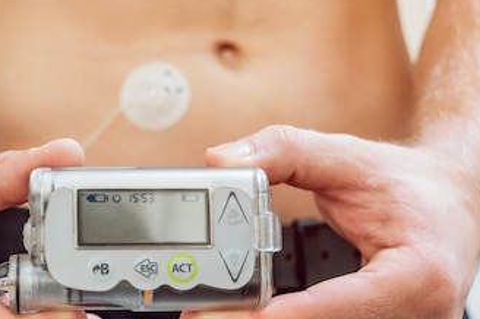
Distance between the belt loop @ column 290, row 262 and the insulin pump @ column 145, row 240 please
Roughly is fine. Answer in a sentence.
The distance of the belt loop @ column 290, row 262 from the insulin pump @ column 145, row 240 is about 0.14 metres.
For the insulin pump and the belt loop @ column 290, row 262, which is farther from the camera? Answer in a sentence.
Ranking the insulin pump and the belt loop @ column 290, row 262 by depth, the farther comes out as the belt loop.
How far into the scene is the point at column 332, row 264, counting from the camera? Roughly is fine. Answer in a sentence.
Looking through the camera, the point at column 332, row 264 is about 0.43 metres away.
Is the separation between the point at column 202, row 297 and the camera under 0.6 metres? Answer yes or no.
Yes.
